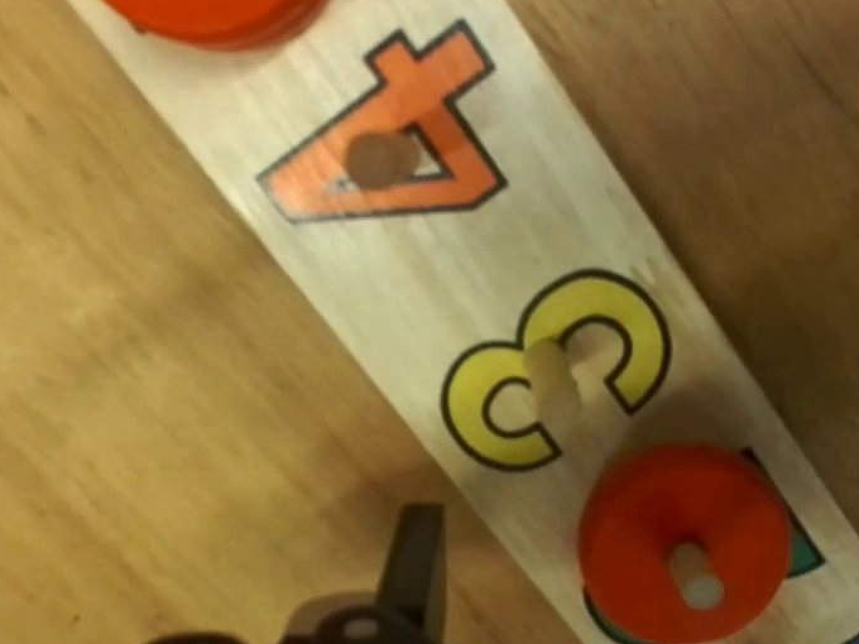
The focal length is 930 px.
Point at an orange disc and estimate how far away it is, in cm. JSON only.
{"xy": [682, 496], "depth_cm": 15.8}
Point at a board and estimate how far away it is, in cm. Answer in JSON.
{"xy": [492, 256], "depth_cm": 16.2}
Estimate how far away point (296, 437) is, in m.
0.173
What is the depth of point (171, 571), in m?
0.181
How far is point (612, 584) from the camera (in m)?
0.160
